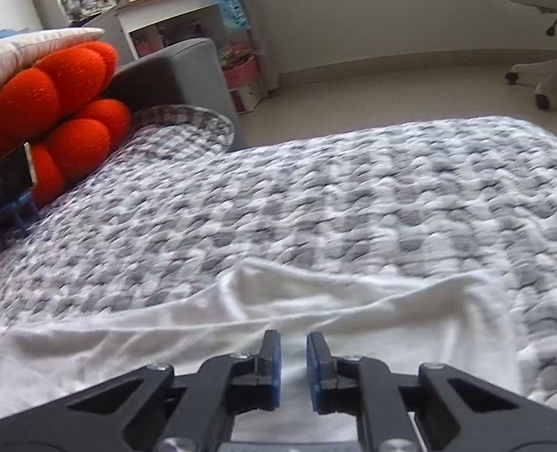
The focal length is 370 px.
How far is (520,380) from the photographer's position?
130mm

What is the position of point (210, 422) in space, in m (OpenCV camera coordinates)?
(-0.013, 0.036, 0.062)

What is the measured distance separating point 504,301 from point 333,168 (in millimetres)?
186

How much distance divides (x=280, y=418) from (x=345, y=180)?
0.665 feet

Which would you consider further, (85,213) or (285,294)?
(85,213)

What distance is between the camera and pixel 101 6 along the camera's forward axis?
1161mm

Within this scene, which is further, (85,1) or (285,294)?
(85,1)

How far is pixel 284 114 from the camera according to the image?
1.747 meters

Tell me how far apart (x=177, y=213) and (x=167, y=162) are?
0.127m

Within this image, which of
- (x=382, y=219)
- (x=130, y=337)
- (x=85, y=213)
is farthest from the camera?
(x=85, y=213)

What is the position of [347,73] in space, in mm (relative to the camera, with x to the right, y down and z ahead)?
(392, -877, 2028)

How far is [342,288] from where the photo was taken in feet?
0.615

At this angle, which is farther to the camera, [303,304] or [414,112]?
[414,112]

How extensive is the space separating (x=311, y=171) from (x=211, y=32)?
1.856m

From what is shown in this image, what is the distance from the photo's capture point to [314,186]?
0.969 ft

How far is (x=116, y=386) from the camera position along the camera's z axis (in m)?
0.074

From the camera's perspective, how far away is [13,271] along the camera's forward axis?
0.293 metres

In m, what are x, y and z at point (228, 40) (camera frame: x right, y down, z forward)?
(-0.282, -1.038, 1.920)

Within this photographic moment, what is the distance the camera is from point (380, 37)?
185.3cm

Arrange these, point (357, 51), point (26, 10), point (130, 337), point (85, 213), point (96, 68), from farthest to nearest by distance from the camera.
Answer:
1. point (357, 51)
2. point (26, 10)
3. point (96, 68)
4. point (85, 213)
5. point (130, 337)

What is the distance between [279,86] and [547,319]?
7.204 feet

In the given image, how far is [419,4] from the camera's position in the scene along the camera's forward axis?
1.674 meters

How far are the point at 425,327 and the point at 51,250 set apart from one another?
1.032 ft
